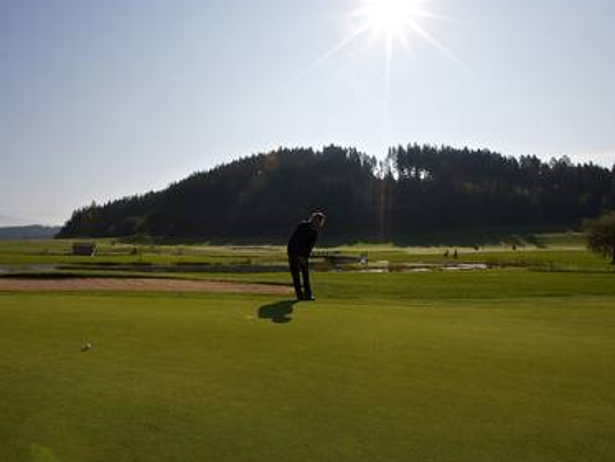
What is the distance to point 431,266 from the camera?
68.2 meters

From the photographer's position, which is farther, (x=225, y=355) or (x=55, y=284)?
(x=55, y=284)

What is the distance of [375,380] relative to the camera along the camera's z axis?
7.83 m

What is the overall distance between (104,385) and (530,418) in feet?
16.3

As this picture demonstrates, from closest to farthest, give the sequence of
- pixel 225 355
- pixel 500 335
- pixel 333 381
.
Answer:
pixel 333 381 < pixel 225 355 < pixel 500 335

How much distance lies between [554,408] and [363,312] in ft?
31.7

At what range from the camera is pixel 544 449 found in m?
5.44

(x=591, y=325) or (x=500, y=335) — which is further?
(x=591, y=325)

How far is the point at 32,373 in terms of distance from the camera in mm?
7483

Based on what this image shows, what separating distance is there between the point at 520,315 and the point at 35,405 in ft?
48.0

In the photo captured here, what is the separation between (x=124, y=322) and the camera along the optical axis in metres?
12.7

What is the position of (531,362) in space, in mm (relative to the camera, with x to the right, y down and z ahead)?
(3461, 2057, 9477)

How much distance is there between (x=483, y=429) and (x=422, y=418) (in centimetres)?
60

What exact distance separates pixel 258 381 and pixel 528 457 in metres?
3.44

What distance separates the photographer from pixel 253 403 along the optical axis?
6.51 metres

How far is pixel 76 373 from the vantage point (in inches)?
298

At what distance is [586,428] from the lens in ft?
20.1

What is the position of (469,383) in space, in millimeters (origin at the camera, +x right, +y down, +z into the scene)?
(2088, 2008, 7843)

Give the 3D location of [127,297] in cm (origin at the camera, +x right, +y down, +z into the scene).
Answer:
(-720, 269, 2206)

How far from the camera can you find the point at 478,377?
326 inches

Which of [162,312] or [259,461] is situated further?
[162,312]

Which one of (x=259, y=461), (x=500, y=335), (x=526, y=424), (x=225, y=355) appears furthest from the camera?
(x=500, y=335)

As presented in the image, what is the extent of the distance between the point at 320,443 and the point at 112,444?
1.92 m
